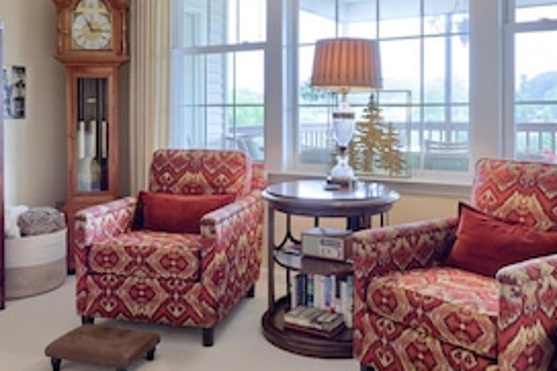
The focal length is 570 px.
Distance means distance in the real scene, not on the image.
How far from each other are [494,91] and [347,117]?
2.73 feet

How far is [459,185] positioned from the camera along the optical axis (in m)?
3.21

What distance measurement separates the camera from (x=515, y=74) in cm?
308

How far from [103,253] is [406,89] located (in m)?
1.97

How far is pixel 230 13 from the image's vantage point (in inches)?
161

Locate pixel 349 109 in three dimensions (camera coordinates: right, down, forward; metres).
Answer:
(0.40, -0.44, 3.18)

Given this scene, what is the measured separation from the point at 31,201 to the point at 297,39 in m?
2.25

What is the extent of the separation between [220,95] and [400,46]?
1.44 metres

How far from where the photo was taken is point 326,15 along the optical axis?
3665 mm

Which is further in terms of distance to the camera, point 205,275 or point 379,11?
point 379,11

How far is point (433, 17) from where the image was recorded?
3.29 metres

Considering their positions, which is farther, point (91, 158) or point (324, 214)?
point (91, 158)

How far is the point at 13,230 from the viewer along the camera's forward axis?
358cm

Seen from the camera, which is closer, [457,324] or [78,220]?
[457,324]

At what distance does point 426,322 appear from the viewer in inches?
83.4

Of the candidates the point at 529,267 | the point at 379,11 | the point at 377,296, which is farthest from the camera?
the point at 379,11

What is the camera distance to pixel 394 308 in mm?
2235

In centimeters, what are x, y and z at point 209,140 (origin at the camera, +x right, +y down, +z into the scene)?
(-52, -36, 430)

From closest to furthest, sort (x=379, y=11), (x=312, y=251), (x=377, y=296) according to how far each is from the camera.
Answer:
(x=377, y=296)
(x=312, y=251)
(x=379, y=11)

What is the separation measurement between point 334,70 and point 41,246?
2.19 m

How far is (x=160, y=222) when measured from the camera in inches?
128

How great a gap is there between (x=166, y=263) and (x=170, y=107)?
166 cm

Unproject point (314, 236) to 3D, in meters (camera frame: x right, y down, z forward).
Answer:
(0.17, 0.23, 2.75)
